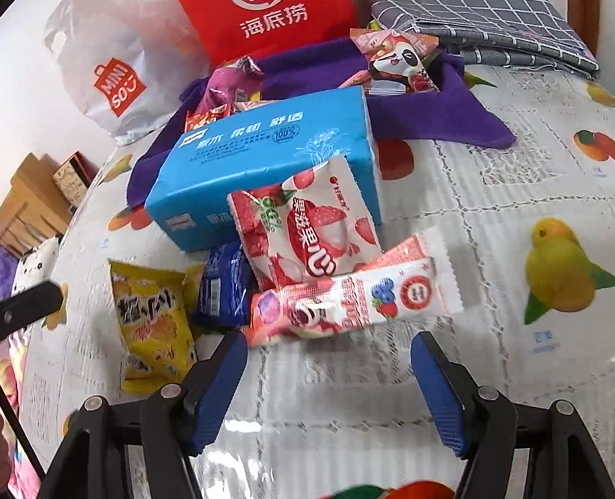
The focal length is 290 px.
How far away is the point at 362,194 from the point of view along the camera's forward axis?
0.495ft

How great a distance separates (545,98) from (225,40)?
423mm

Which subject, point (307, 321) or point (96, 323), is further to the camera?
point (96, 323)

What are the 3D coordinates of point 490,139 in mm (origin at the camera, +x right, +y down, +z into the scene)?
(139, -87, 176)

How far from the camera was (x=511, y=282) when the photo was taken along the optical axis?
0.12 metres

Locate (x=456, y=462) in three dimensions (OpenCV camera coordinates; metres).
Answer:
(0.065, 0.095, 0.089)

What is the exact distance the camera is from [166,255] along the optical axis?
0.721 feet

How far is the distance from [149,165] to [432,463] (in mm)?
336

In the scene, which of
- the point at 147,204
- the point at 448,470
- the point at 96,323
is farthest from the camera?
the point at 96,323

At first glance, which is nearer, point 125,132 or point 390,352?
point 390,352

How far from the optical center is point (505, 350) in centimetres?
10.7

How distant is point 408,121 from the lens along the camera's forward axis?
19.8 cm

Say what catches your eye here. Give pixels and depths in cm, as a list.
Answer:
- dark blue packet (224,284): 15.9 cm
- purple cloth (439,112): 18.5 cm
- pink lychee packet (308,227): 14.7 cm
- yellow packet (153,320): 14.6 cm
- long pink-white packet (355,297): 12.0 cm
- blue tissue pack (271,163): 14.6 cm

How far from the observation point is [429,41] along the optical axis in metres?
0.19

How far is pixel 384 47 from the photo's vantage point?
0.611 ft

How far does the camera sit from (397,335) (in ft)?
0.43

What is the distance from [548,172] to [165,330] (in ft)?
0.93

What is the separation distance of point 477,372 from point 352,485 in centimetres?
8.0
